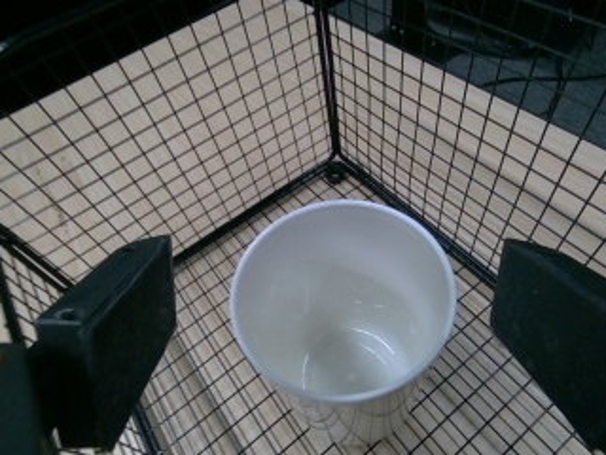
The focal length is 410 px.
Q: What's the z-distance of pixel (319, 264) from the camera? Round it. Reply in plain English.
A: Roughly 0.18 m.
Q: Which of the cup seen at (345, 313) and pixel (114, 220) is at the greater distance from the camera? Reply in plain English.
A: It would be pixel (114, 220).
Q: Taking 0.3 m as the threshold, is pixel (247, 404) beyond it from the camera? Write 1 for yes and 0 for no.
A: 0
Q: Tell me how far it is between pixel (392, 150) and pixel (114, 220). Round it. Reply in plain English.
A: 0.22 m or so.
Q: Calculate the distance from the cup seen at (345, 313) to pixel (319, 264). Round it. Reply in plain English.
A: Somewhere around 0.06 m.
